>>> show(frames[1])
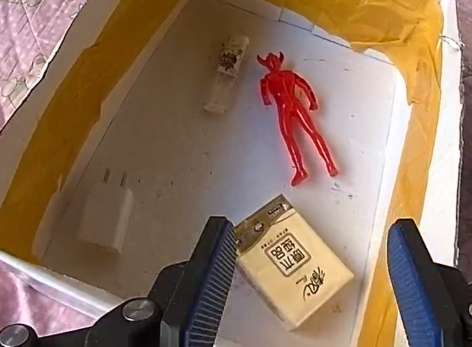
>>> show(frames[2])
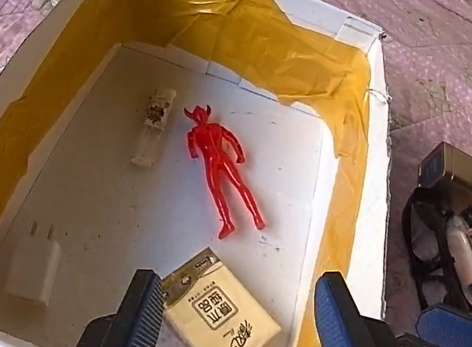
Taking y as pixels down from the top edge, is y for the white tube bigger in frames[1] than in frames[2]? no
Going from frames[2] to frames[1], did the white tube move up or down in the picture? up
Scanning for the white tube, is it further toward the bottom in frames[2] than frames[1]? yes
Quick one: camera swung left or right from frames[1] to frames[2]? right
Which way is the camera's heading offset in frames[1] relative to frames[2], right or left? left
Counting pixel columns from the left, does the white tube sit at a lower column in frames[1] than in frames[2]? no
